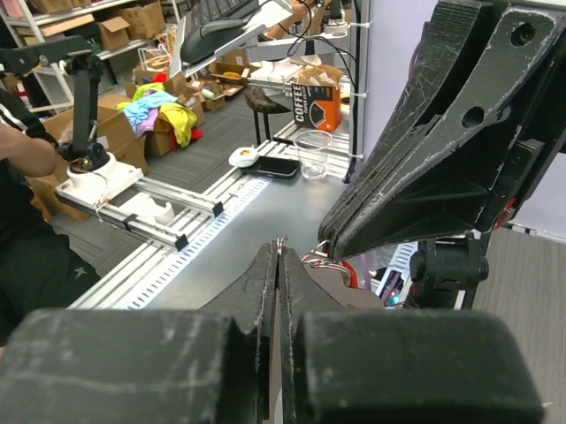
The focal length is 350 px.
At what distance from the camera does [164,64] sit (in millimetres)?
3341

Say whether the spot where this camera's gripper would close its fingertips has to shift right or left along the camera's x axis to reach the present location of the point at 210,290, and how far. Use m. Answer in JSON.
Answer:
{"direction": "left", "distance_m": 0.128}

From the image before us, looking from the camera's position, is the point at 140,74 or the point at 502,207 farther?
the point at 140,74

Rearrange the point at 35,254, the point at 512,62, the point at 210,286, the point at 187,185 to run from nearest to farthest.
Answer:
the point at 512,62 < the point at 210,286 < the point at 35,254 < the point at 187,185

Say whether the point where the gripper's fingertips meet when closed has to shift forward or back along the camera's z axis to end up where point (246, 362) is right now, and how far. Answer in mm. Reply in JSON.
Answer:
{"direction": "back", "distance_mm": 100}

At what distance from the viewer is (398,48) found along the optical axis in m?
0.63

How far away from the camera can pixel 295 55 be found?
66.1 centimetres

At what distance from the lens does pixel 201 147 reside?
267.1cm

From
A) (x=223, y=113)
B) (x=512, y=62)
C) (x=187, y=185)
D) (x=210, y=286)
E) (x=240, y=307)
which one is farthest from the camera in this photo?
(x=223, y=113)

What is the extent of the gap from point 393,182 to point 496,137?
0.05 meters

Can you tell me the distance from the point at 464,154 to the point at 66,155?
85.7 centimetres

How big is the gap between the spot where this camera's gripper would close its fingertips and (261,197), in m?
0.65

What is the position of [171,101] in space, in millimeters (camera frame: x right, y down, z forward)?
(-858, -839, 2613)

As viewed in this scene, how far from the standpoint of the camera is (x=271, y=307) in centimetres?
8.4

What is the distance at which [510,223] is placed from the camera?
70.0 cm

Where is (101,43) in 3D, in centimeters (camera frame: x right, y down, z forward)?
(-172.2, -158.2, 322.1)

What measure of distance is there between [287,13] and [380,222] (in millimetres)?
442

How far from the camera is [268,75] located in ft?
4.20

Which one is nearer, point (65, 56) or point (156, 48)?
point (65, 56)

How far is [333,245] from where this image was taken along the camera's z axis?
15.2 centimetres

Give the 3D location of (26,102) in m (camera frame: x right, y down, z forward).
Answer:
(-2.513, -1.069, 3.332)

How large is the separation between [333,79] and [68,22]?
9.971ft

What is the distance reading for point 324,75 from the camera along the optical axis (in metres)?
0.93

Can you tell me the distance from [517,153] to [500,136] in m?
0.01

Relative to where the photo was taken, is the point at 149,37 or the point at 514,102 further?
the point at 149,37

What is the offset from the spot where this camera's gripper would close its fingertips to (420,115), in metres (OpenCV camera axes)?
(0.063, -0.061, 0.004)

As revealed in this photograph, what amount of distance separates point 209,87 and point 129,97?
2.440 ft
